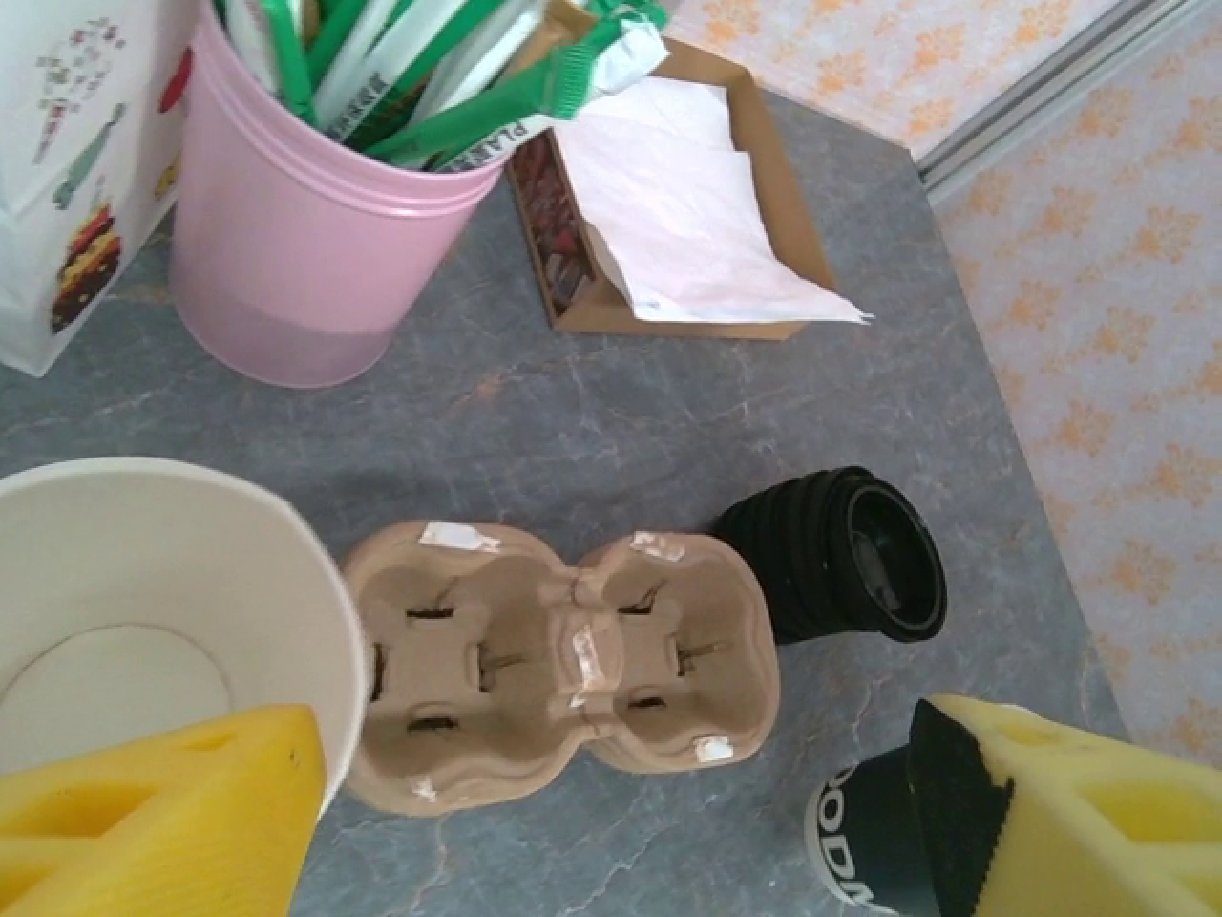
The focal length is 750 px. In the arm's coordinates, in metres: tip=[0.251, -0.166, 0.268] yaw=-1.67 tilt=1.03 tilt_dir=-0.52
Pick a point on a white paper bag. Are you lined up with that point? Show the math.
White paper bag: pixel (96, 71)
Spot straight below the gripper: (241, 794)
Error right in the picture ≈ -0.099 m
Error up in the picture ≈ 0.190 m
Picture right, in the arm's axes = (cos(yaw), sin(yaw)) = (cos(-1.67), sin(-1.67)) = (-0.099, -0.995)
Picture up, in the arm's axes = (-sin(yaw), cos(yaw)) = (0.995, -0.099)
Move = error right · picture right + error up · picture up = -0.099 · (-0.099, -0.995) + 0.190 · (0.995, -0.099) = (0.199, 0.080) m
Goal = tip + move = (0.251, -0.166) + (0.199, 0.080) = (0.450, -0.086) m
Distance to move = √(0.199² + 0.080²) = 0.214 m
Lined up (within 0.02 m)? 0.214 ≥ 0.02, so no
